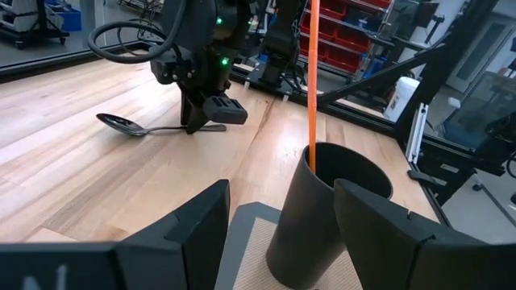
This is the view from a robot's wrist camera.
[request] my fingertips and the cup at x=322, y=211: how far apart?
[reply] Roughly 10.3 cm
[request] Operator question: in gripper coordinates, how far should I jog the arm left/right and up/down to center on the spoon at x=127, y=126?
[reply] Left: 21.5 cm and down: 5.0 cm
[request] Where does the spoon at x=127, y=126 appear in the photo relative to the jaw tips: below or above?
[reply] Above
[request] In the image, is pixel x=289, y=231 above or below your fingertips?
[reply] Below
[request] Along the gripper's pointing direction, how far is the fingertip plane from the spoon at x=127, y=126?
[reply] Roughly 29.1 cm
